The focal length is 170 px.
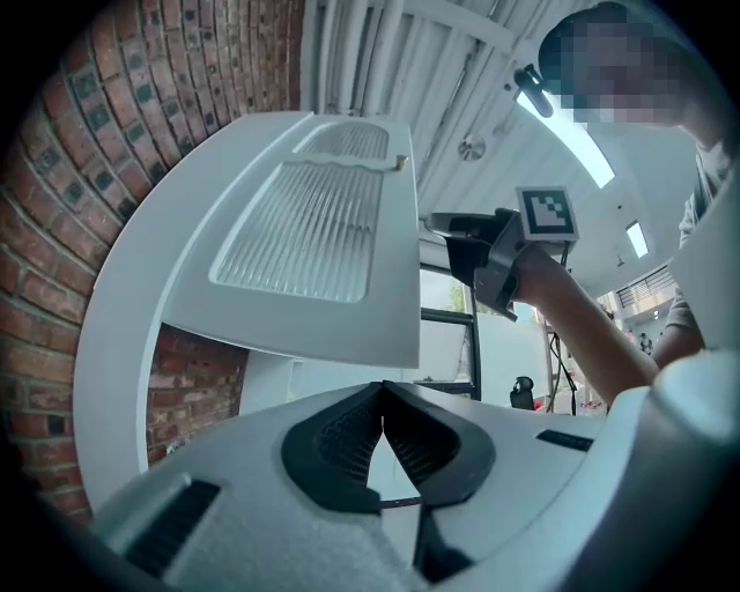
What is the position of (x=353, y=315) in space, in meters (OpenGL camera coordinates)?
(-0.021, -0.019, -0.163)

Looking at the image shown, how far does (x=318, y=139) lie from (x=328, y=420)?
1.623ft

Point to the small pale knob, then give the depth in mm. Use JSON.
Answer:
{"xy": [400, 163], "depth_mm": 269}

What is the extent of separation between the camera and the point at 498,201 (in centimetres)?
146.9

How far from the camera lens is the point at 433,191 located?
1.565 m

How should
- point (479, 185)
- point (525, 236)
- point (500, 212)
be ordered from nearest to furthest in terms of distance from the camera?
1. point (525, 236)
2. point (500, 212)
3. point (479, 185)

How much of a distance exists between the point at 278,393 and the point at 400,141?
1.015 m

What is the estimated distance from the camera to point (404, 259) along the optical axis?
0.652 ft

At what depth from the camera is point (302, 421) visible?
0.203 ft

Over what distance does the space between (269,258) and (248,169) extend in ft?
0.673

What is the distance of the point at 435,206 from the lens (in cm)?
171.7

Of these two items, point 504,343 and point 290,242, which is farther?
point 504,343

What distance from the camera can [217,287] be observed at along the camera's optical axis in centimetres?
15.5

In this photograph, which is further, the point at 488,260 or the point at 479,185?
the point at 479,185

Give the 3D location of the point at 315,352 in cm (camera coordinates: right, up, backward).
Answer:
(-5.3, -5.0, -14.6)

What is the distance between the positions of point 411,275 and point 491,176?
1.847 m

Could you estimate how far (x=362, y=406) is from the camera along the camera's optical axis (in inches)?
3.28

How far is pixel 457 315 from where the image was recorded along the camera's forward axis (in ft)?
6.447
